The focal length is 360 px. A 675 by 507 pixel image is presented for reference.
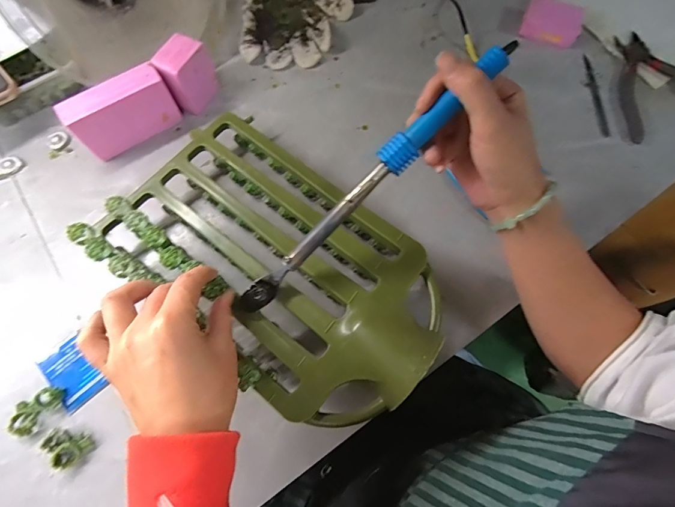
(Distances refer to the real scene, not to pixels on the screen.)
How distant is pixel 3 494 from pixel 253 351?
0.806ft

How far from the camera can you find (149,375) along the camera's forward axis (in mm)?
229

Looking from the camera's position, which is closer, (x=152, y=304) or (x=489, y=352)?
(x=152, y=304)

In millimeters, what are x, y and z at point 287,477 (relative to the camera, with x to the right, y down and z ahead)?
(-47, 210, 341)

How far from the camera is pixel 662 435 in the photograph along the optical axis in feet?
0.756

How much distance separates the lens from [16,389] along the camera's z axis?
0.352m

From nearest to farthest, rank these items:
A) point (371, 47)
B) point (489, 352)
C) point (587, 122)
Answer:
1. point (587, 122)
2. point (371, 47)
3. point (489, 352)

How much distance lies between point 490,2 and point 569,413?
0.591m

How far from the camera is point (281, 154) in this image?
1.296 ft

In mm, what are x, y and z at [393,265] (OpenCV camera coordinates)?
(53, 11, 349)

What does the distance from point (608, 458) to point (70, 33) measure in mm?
687

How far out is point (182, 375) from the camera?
0.231 meters

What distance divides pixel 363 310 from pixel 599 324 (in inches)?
8.28

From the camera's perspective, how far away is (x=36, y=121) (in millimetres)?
451

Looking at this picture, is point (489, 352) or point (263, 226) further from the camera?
point (489, 352)

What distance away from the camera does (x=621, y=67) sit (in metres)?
0.521

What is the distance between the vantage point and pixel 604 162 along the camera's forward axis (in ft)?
1.494

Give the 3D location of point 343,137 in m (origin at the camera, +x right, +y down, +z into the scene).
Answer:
(0.007, -0.147, 0.460)

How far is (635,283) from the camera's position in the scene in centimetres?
84.1

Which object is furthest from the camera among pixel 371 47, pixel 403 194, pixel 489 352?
pixel 489 352

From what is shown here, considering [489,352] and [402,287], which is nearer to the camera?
[402,287]

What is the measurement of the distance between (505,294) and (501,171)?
0.522 ft

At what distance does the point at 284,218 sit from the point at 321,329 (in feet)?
0.465
